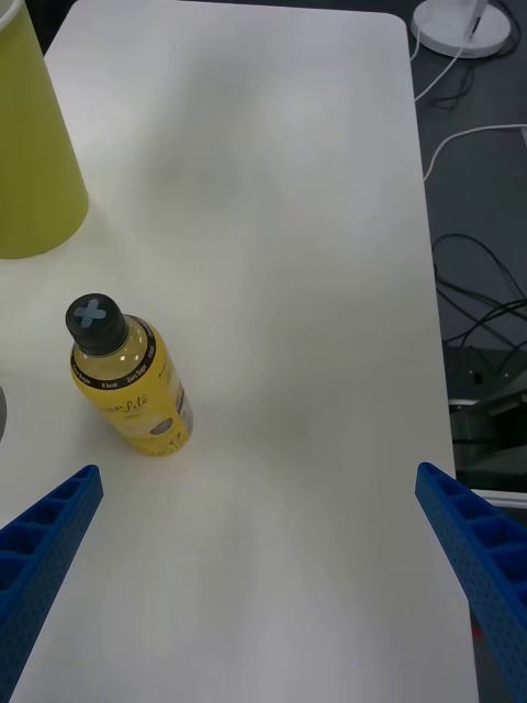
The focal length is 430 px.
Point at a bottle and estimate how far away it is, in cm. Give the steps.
Pixel: (126, 369)
Opposite edges: (95, 403), (162, 341)
Apparent size = √((162 - 95)² + (403 - 341)²) = 91 px
True size ≈ 5.9 cm
Depth = focal length · true size / apparent size = 430 · 5.9 / 91 = 27.9 cm
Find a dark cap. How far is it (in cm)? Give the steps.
Pixel: (96, 323)
Opposite edges: (79, 297), (114, 350)
Apparent size = √((114 - 79)² + (350 - 297)²) = 64 px
True size ≈ 3.6 cm
Depth = focal length · true size / apparent size = 430 · 3.6 / 64 = 24.2 cm
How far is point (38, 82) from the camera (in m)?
0.405
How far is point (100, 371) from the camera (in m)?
0.263
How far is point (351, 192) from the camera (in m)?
0.576
